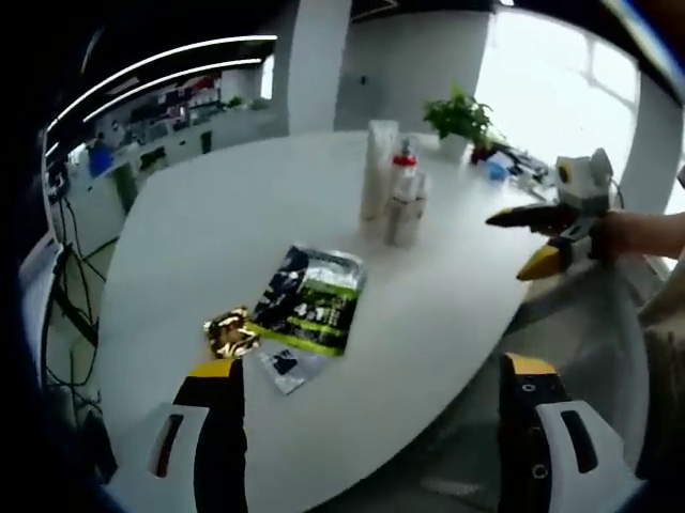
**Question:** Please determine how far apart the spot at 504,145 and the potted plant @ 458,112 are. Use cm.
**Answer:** 39.3

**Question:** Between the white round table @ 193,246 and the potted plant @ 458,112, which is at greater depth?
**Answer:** potted plant

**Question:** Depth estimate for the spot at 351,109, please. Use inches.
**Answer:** 109.4

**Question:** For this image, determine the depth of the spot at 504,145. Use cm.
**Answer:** 97.9

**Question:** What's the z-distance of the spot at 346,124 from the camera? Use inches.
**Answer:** 117.0

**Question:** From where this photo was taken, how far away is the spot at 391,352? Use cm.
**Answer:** 22.7

